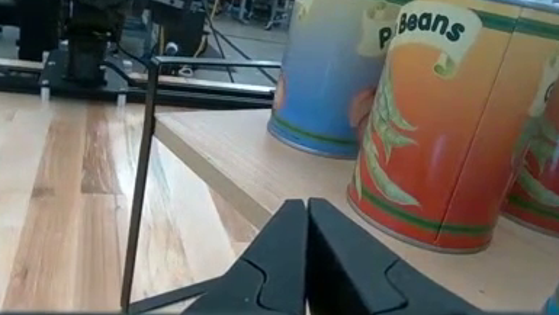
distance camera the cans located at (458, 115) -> ~0.172 meters.
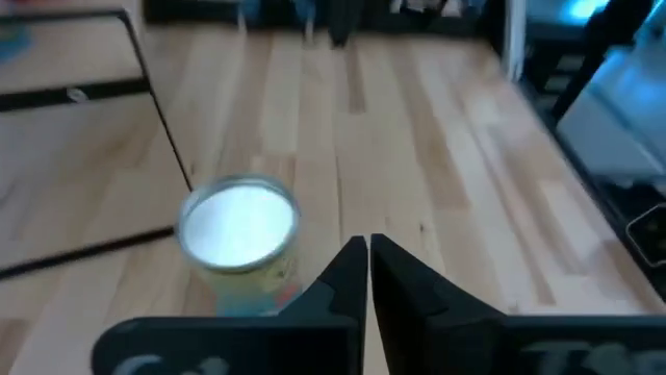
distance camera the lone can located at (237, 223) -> ~0.194 meters.
